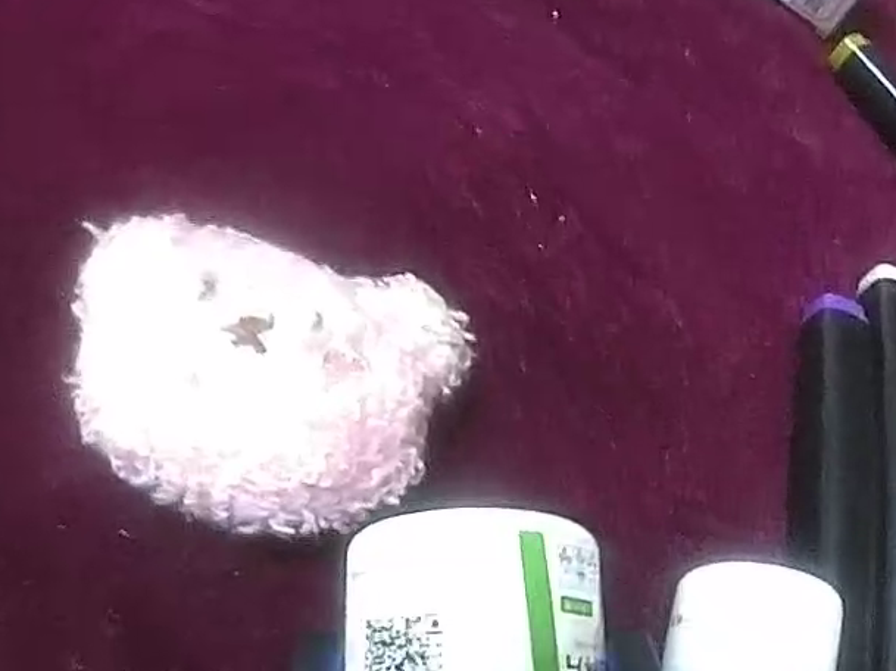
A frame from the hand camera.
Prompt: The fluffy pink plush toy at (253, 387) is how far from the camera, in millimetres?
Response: 116

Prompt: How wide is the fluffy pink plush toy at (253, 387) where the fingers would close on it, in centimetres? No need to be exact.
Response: 5

